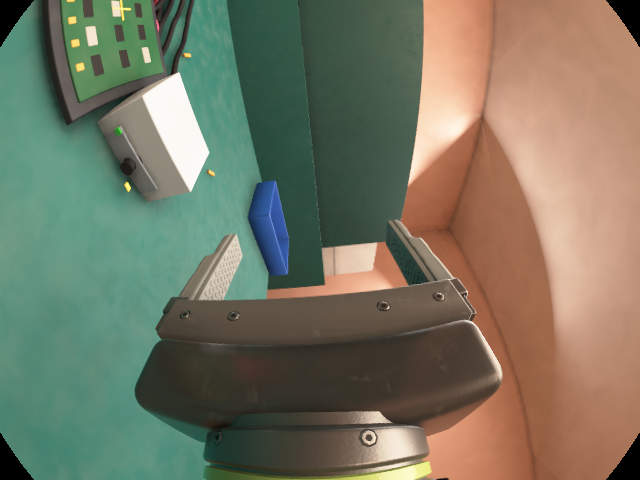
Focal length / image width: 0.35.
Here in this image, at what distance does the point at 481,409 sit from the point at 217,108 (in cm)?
235.6

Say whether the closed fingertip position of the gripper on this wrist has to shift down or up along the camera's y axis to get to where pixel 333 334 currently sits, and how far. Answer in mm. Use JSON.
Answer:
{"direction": "down", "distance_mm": 28}

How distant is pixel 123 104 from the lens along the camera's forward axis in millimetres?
125

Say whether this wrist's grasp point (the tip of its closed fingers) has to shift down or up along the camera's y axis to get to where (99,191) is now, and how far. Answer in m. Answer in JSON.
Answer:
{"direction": "up", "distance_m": 0.046}

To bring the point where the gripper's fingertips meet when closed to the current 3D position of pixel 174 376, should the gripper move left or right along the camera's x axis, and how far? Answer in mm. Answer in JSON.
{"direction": "left", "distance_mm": 36}

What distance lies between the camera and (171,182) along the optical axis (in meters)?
0.200

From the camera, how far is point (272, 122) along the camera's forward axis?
2.440 feet

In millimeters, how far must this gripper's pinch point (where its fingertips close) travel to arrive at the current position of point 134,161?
200

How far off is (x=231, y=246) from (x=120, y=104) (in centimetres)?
20.5

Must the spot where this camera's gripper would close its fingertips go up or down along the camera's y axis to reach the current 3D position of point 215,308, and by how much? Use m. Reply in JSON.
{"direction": "down", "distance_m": 0.026}

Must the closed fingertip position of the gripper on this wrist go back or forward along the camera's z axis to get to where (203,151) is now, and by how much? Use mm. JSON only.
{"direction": "forward", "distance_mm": 80}

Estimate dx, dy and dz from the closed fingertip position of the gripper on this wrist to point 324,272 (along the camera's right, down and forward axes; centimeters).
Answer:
(3.6, 22.2, 135.9)

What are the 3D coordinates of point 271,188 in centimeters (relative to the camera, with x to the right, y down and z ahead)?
(-16.1, -17.1, 72.1)

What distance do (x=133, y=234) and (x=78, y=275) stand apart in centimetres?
8.9

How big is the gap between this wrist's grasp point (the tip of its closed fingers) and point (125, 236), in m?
0.202

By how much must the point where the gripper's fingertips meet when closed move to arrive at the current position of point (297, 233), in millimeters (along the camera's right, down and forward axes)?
(-111, -33, 998)

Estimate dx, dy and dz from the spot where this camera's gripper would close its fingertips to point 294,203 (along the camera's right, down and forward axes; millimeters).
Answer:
(-112, -167, 860)

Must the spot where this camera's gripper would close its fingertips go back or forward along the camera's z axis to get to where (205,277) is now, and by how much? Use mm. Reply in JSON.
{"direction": "back", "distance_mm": 51}

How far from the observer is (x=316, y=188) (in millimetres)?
1008

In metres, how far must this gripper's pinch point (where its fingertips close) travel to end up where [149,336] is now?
0.222
